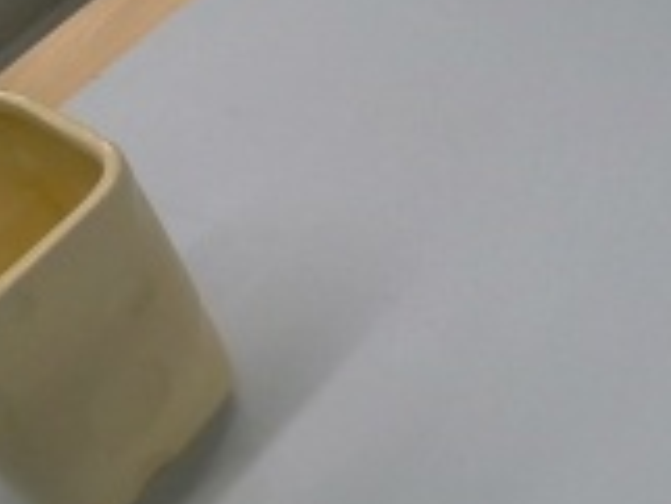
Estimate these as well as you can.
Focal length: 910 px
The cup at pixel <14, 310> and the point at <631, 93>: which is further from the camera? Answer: The point at <631, 93>.
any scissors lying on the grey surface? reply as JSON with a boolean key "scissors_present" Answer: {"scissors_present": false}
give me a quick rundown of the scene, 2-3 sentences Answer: A yellowish-beige ceramic-looking container with rounded corners stands at the left, partly cut off by the frame. It's on a plain grey surface and casts a soft shadow to its right. A strip of light wood and a dark area show in the top left corner.
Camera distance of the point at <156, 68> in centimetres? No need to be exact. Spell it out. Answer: Forty-four centimetres.
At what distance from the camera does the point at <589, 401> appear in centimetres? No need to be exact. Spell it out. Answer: Twenty-eight centimetres.
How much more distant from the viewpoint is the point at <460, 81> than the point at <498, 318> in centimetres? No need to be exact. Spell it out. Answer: Eight centimetres.
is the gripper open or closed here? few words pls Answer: Can't tell, no gripper visible.
